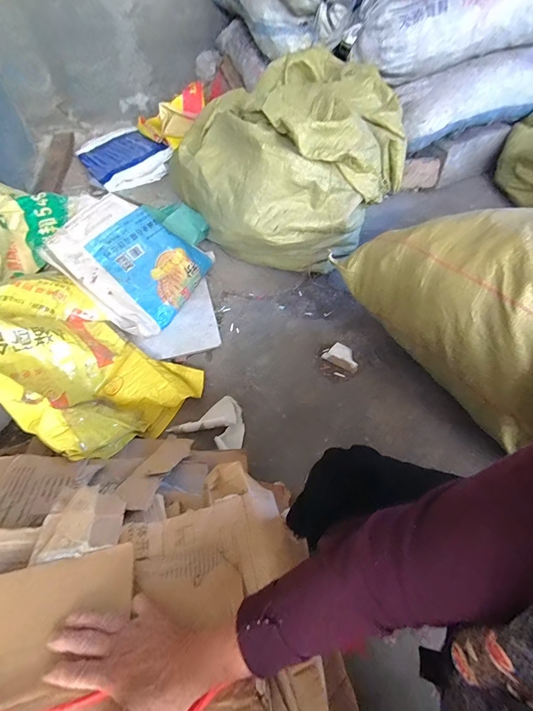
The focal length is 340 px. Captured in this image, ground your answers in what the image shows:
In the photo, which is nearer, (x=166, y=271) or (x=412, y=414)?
(x=412, y=414)

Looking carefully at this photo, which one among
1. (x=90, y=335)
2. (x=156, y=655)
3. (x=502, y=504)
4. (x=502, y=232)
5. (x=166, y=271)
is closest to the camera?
(x=502, y=504)

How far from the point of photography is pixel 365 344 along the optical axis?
1071mm

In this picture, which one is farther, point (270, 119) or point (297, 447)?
point (270, 119)

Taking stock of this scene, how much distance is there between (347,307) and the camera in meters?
1.174

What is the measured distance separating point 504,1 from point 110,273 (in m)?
1.648

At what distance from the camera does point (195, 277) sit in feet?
4.012

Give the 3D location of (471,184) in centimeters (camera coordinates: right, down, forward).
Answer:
(92.9, -77.3, 154.9)

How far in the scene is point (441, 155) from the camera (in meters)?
1.483

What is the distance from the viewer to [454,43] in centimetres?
122.1

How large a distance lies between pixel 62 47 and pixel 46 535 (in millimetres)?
2362

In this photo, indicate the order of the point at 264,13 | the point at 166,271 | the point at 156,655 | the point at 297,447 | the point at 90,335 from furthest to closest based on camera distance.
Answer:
the point at 264,13 → the point at 166,271 → the point at 90,335 → the point at 297,447 → the point at 156,655

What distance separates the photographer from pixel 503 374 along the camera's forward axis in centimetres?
66.6

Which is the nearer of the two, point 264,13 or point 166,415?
point 166,415

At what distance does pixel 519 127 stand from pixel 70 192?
2053 mm

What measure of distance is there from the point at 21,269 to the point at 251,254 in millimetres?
828

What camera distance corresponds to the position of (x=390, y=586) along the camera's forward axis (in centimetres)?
27.8

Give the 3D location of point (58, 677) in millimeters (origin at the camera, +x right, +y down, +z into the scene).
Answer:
(-212, 328, 349)

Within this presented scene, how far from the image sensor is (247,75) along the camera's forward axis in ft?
5.196

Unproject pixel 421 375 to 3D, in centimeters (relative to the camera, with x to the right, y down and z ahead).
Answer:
(44.6, 5.6, 98.3)

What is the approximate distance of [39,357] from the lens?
836 mm

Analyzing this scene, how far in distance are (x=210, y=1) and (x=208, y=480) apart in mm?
2289

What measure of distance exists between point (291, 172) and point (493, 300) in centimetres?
65.3
